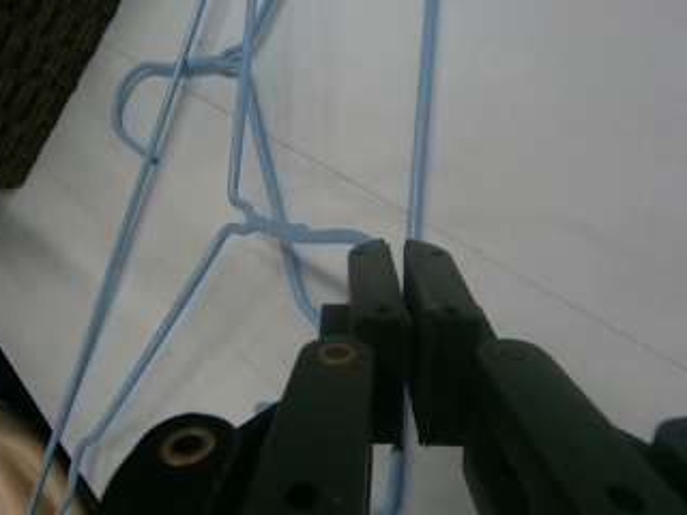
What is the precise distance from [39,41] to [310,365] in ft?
1.041

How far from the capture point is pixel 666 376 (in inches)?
5.40

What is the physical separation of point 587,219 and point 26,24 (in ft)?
1.049

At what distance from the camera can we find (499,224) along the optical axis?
0.553 feet

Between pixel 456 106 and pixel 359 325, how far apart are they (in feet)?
0.443

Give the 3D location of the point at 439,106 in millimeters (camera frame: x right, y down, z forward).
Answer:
(39, -61, 188)

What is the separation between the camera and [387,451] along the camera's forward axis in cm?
17.3

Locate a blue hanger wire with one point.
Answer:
(421,127)

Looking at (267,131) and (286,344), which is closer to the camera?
(286,344)

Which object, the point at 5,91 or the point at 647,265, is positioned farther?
the point at 5,91

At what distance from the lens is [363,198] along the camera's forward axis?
0.644 feet

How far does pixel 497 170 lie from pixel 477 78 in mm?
40

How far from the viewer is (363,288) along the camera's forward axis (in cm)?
8.6

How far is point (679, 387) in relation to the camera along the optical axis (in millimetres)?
135

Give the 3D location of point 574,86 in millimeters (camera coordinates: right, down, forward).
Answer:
(83, -61, 164)

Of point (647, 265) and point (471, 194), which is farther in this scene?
point (471, 194)

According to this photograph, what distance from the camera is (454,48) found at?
18.9 centimetres

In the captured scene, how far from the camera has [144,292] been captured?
247mm
